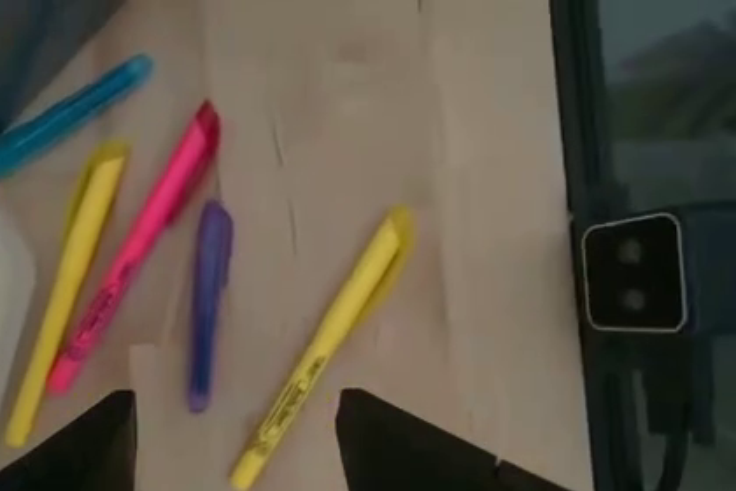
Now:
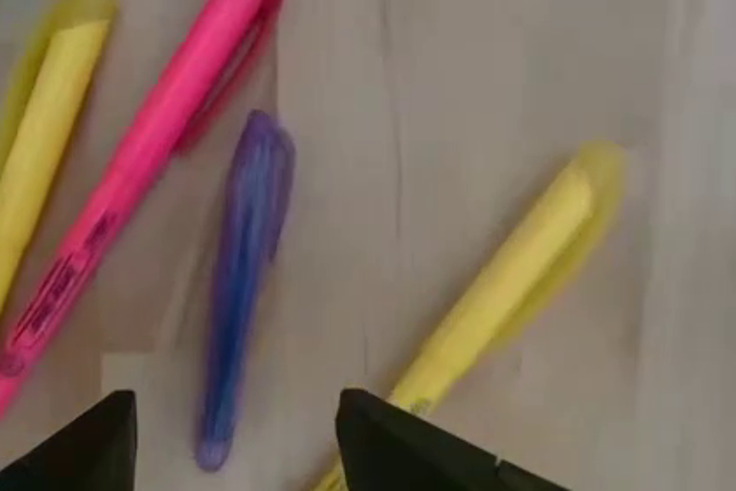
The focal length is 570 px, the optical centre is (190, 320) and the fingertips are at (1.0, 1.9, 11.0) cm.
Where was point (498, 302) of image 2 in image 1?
[354, 300]
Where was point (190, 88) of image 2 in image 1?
[171, 192]
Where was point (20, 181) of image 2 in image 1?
[78, 244]
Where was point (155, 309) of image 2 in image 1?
[159, 316]
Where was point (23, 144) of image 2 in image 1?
[79, 223]
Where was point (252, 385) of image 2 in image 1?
[220, 358]
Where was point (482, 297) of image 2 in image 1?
[346, 295]
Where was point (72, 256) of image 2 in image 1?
[110, 287]
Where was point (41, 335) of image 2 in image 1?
[92, 334]
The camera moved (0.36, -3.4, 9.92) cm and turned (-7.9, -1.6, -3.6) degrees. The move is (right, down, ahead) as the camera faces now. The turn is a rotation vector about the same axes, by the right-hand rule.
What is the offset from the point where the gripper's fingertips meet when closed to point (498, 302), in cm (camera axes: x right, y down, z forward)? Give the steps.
Same point in image 1: (354, 300)
Lens distortion: small
With the camera's turn undone = (354, 300) rotated by (7.9, 1.6, 3.6) degrees = (377, 231)
Parallax in x = 377 - 498 = -121 px
Pixels from centre = 377 - 190 = 187 px
Depth = (focal length * move right - pixels from centre * move ahead) / parallax = (570 * 0.36 - 187 * 9.92) / (-121) = (205.2 - 1855.04) / (-121) = -1649.84 / (-121) = 13.6 cm
Right of the camera = (x - centre x) * depth / focal length = (498 - 190) * 13.6 / 570 = 7.3 cm
Down from the camera = (y - centre y) * depth / focal length = (302 - 320) * 13.6 / 570 = -0.4 cm
From the fingertips = (right, down, depth) - fingertips = (7.3, -0.4, 13.6) - (1.0, 1.9, 11.0) = (6.3, -2.3, 2.6) cm
Would closing now pinch that exact spot? no
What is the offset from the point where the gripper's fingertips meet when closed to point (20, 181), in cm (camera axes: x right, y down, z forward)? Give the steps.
Same point in image 1: (78, 244)
Lens distortion: small
With the camera's turn undone = (78, 244) rotated by (7.9, 1.6, 3.6) degrees = (99, 156)
Parallax in x = 99 - 20 = 79 px
Pixels from centre = 99 - 190 = -91 px
Depth = (focal length * move right - pixels from centre * move ahead) / parallax = (570 * 0.36 - (-91) * 9.92) / 79 = (205.2 - (-902.72)) / 79 = 1107.92 / 79 = 14.0 cm
Right of the camera = (x - centre x) * depth / focal length = (20 - 190) * 14.0 / 570 = -4.2 cm
Down from the camera = (y - centre y) * depth / focal length = (181 - 320) * 14.0 / 570 = -3.4 cm
From the fingertips = (right, down, depth) - fingertips = (-4.2, -3.4, 14.0) - (1.0, 1.9, 11.0) = (-5.2, -5.3, 3.0) cm
Would closing now pinch that exact spot? no
